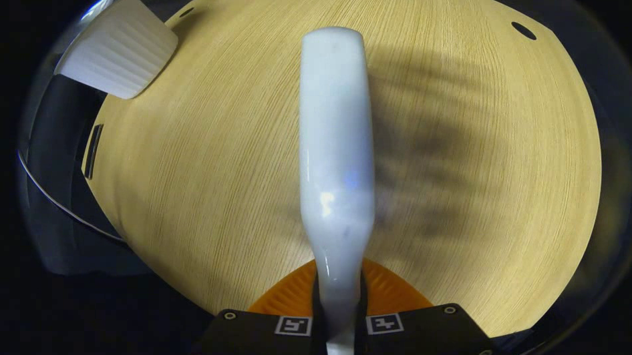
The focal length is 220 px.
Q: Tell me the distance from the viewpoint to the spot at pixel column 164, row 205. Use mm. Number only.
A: 214
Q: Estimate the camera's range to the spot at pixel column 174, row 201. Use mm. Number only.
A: 210
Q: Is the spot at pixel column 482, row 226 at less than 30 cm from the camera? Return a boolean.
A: true
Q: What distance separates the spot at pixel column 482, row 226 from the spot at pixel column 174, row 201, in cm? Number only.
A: 32.0
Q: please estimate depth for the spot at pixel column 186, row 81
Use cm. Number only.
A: 22.1
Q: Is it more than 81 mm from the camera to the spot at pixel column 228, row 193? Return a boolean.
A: true
